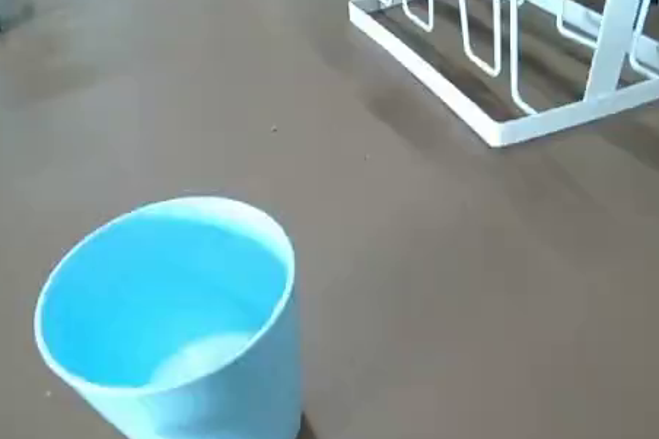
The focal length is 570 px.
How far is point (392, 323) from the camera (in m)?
0.25
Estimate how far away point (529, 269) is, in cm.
25.7
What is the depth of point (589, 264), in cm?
25.3
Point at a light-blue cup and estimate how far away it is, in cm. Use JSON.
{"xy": [166, 315], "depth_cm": 21.2}
